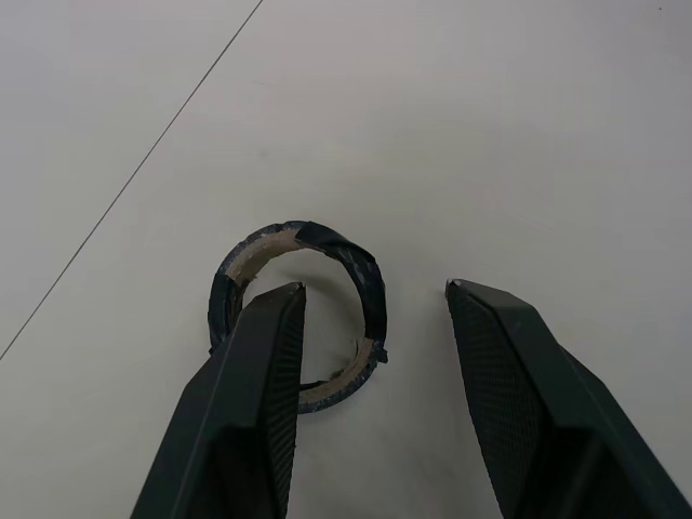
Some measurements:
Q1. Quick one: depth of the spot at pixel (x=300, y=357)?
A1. About 8.4 centimeters.

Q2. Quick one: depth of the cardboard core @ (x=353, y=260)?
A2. About 8.9 centimeters.

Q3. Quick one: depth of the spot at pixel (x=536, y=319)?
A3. About 6.9 centimeters.

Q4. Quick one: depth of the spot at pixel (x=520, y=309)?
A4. About 7.2 centimeters.

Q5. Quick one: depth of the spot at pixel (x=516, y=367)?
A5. About 6.3 centimeters.

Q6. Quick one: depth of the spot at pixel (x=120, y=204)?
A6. About 13.5 centimeters.

